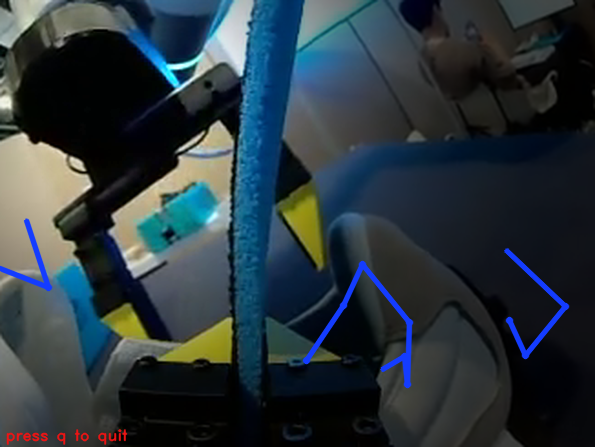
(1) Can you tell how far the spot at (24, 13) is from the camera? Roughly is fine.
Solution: Estimated at 17 cm.
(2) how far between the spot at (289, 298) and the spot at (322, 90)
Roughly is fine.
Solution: They're about 180 cm apart.
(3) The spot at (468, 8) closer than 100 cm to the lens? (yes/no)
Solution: no
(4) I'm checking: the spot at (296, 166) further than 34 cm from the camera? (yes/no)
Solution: no
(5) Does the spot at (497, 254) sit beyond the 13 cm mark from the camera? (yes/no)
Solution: yes
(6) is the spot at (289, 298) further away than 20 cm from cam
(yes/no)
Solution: yes
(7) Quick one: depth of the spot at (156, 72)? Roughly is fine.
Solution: I'd estimate 16 cm.
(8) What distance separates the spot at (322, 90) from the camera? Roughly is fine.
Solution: Close to 200 cm.
